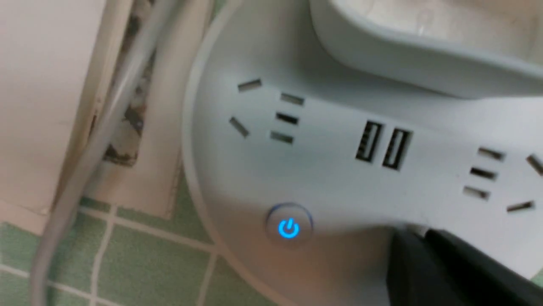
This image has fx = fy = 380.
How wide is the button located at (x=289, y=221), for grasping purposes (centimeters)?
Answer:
about 1.6 centimetres
